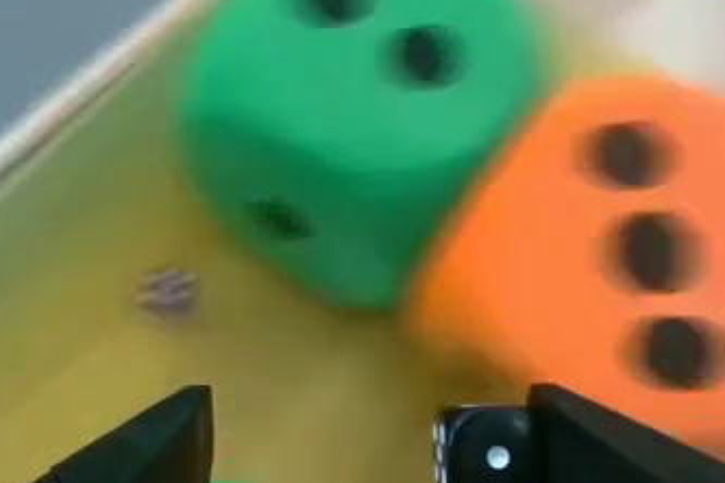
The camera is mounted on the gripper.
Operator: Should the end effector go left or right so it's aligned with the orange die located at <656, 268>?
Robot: right
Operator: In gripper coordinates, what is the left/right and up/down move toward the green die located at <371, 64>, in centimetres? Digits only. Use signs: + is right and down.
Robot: (0.4, -4.8)
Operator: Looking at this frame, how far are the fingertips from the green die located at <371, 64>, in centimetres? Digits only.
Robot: 9.5
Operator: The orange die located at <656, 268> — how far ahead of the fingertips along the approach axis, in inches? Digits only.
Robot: 1.8
